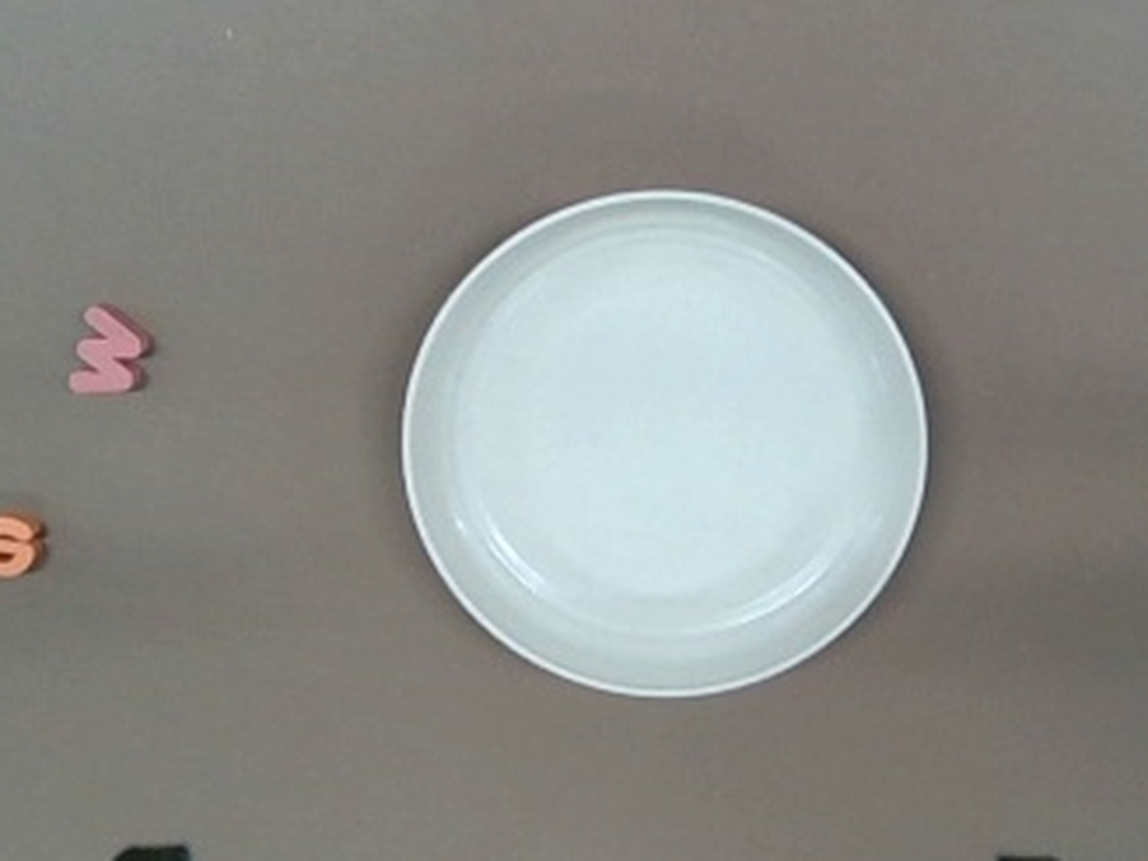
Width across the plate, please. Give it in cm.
About 19.9 cm
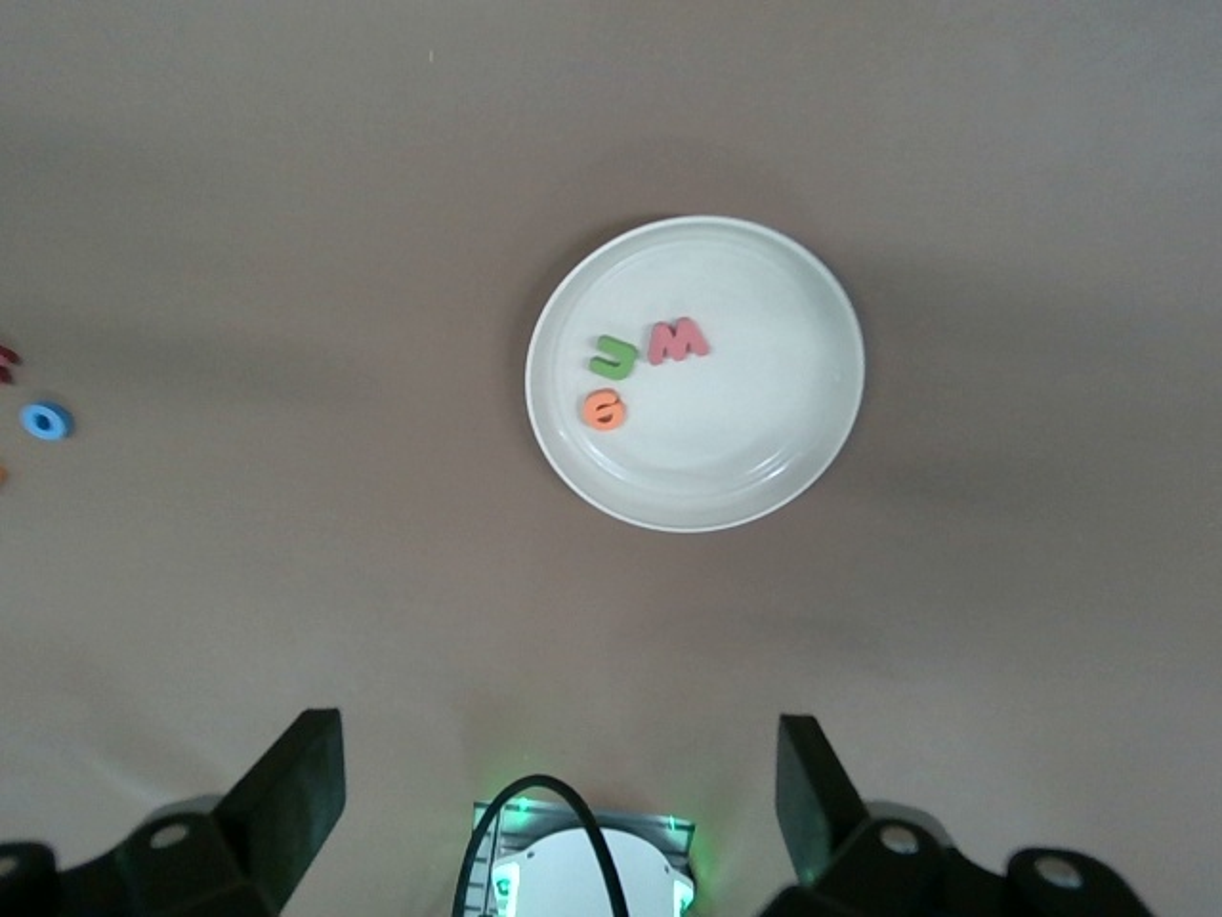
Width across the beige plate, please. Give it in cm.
About 19.7 cm
